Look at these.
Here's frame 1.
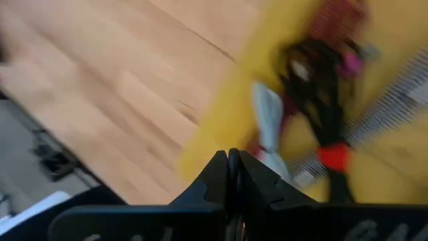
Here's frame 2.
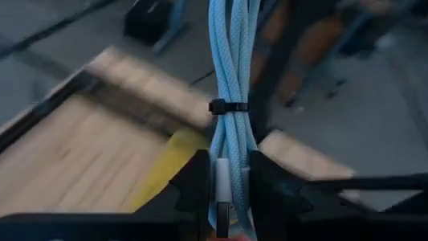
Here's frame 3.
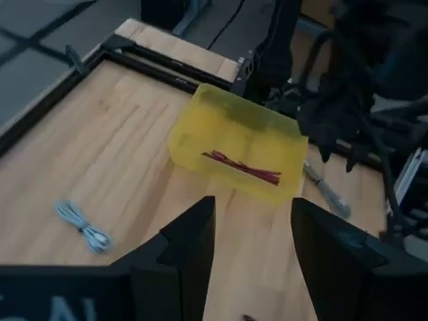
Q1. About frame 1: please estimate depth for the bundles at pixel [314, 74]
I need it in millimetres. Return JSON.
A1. {"estimate_mm": 173}

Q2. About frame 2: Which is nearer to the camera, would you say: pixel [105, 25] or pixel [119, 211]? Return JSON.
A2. {"estimate": "pixel [119, 211]"}

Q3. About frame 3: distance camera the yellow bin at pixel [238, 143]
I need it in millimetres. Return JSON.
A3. {"estimate_mm": 637}

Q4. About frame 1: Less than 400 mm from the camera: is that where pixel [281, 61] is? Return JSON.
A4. {"estimate": true}

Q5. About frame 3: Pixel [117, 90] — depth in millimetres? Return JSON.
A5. {"estimate_mm": 652}

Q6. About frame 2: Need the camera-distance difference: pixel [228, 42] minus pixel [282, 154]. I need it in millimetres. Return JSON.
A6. {"estimate_mm": -568}

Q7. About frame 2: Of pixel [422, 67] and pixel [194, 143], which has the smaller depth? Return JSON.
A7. {"estimate": "pixel [194, 143]"}

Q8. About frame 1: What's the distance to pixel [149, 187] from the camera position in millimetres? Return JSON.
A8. {"estimate_mm": 350}

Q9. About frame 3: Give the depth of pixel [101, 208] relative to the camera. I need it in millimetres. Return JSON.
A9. {"estimate_mm": 492}

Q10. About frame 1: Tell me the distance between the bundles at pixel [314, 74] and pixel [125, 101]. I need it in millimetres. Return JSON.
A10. {"estimate_mm": 244}

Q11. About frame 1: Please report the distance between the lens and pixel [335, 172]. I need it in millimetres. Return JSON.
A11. {"estimate_mm": 177}

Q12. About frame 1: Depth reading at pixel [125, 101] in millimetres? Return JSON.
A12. {"estimate_mm": 306}

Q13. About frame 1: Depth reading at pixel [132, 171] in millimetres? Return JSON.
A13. {"estimate_mm": 358}

